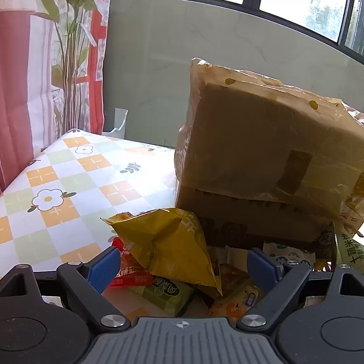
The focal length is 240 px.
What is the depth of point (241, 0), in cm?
112.6
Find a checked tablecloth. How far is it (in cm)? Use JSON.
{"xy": [60, 176], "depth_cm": 39.9}
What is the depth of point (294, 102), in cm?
20.4
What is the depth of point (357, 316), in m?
0.052
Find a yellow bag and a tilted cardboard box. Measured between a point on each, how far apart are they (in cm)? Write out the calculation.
Yellow bag: pixel (169, 243), depth ≈ 22.9 cm
Tilted cardboard box: pixel (268, 144), depth ≈ 23.2 cm
Offset across the image ≈ 14.1 cm
Depth offset = 23.2 - 22.9 = 0.3 cm
Straight-line distance = √(offset across the image² + depth offset²) = √(14.1² + 0.3²) = 14.1 cm
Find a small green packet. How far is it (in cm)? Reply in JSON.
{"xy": [166, 294], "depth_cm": 24.5}
